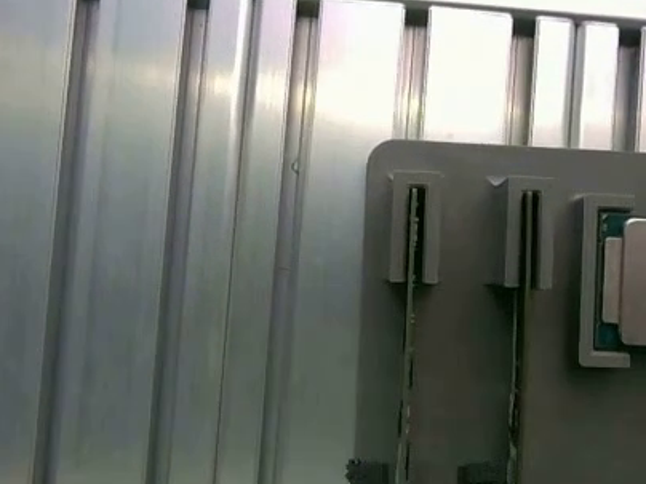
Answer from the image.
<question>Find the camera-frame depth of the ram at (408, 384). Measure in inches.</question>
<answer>approximately 7.8 in</answer>
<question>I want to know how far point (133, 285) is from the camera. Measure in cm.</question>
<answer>approximately 23.0 cm</answer>
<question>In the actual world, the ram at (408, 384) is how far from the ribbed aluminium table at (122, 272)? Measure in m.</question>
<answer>approximately 0.109 m</answer>
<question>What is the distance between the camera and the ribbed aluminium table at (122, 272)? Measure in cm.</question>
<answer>approximately 23.1 cm</answer>
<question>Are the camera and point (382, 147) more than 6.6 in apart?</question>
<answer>yes</answer>
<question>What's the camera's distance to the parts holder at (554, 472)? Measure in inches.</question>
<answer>approximately 8.2 in</answer>
